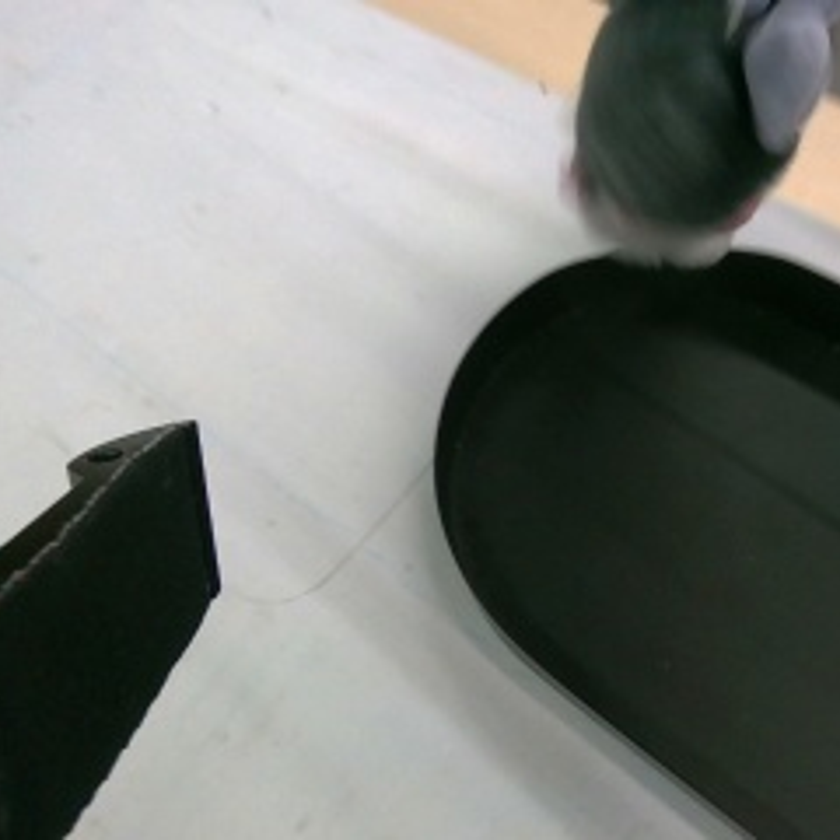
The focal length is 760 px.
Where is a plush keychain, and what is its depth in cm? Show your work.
Location: (708, 68)
Opposite edges: (585, 82), (796, 146)
Size in pixels = sqrt((796 - 585)**2 + (146 - 82)**2) = 220 px
Real size ~ 4.8 cm
Distance = focal length * real size / size in pixels = 760 * 4.8 / 220 = 16.6 cm
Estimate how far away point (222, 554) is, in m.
0.250
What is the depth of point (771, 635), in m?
0.227
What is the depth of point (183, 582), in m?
0.085
